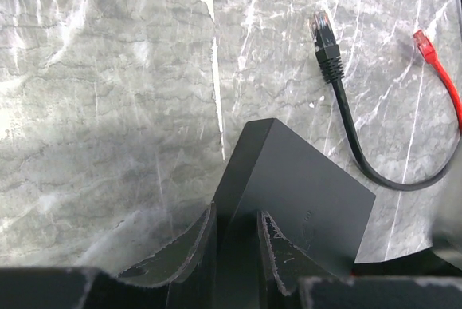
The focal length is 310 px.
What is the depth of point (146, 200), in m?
0.145
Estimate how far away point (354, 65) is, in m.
0.224
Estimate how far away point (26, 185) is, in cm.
11.9
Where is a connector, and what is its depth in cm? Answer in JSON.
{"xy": [326, 47], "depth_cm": 19.7}
